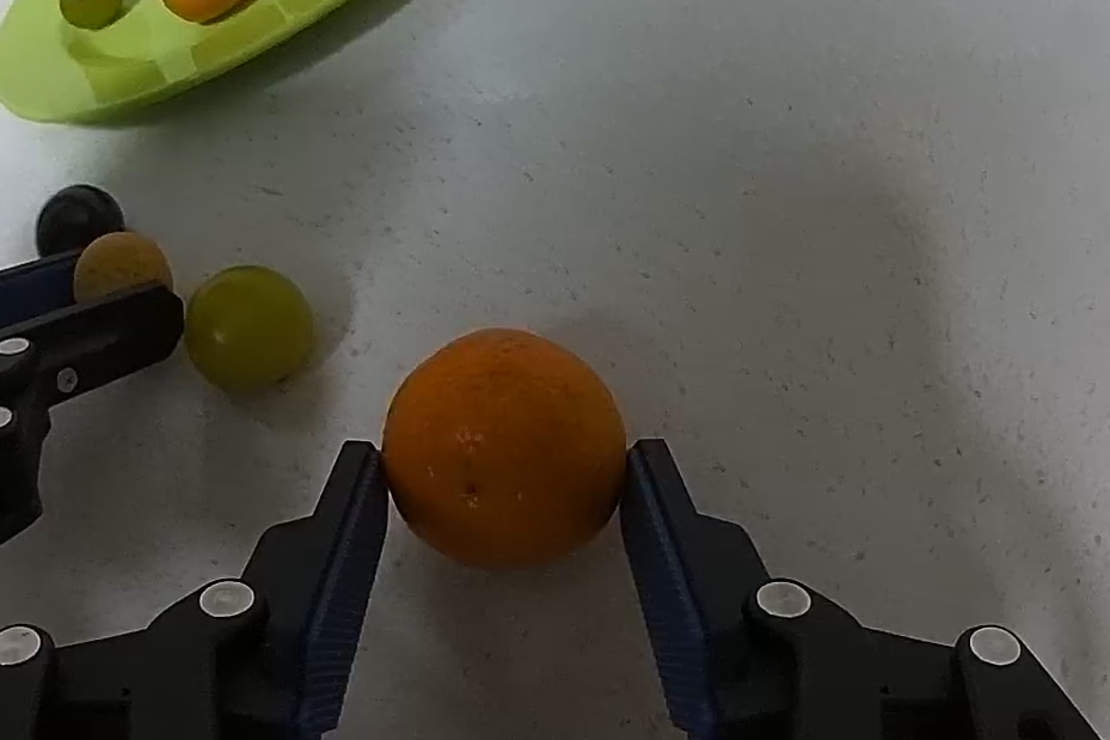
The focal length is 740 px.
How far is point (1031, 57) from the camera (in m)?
0.171
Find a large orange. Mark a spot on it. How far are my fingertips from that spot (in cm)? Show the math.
Where the fingertips would meet: pixel (508, 463), depth ≈ 12.9 cm
Large orange: pixel (502, 439), depth ≈ 10.6 cm
Ahead = object depth − fingertip depth = 10.6 − 12.9 = -2.3 cm
Right of the fingertips ≈ -0.1 cm
Down from the fingertips ≈ -1.0 cm
Straight-line distance = √(ahead² + right² + down²) = √((-2.3)² + (-0.1)² + (-1.0)²) = 2.5 cm
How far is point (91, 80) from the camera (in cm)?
22.7
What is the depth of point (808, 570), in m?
0.119
